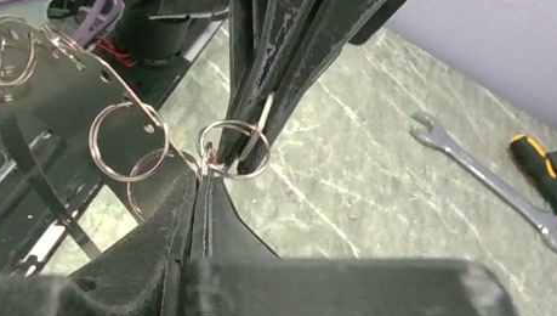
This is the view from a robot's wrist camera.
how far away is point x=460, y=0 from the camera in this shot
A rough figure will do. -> 678 mm
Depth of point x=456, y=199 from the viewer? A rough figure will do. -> 591 mm
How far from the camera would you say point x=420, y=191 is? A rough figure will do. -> 575 mm
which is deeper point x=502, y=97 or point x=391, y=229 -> point x=502, y=97
